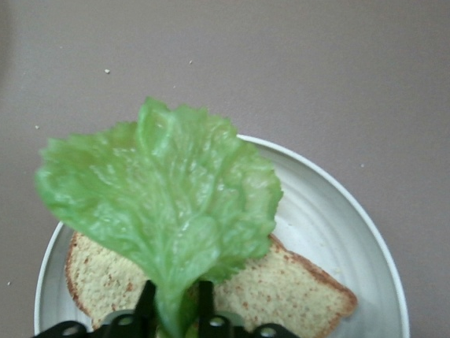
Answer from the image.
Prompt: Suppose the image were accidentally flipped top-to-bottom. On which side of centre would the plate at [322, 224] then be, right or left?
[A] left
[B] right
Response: B

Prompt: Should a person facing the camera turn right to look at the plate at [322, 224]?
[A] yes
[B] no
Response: B

